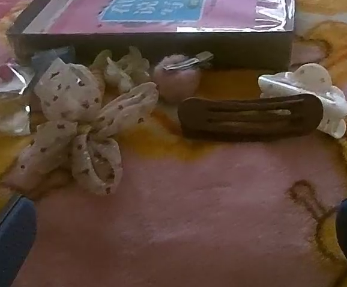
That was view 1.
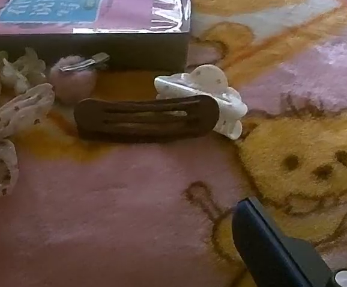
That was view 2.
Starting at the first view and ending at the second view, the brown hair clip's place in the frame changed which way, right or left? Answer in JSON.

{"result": "left"}

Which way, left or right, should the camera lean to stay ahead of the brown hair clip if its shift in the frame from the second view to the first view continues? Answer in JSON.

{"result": "right"}

